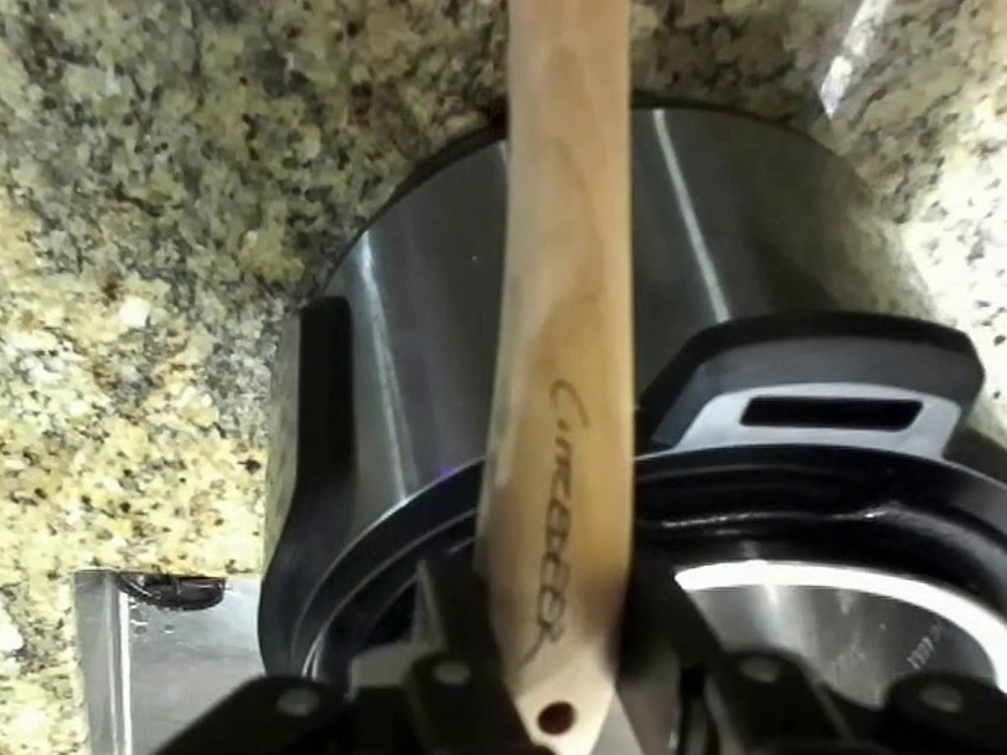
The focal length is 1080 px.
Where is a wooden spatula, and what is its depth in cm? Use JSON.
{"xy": [558, 475], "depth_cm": 16.0}
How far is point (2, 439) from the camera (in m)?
0.514
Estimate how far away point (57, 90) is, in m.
0.382
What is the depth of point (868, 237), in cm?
33.7
